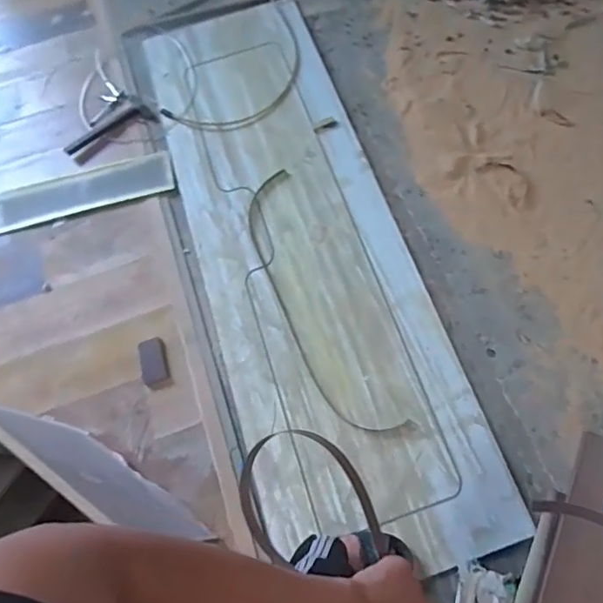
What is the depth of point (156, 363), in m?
1.53
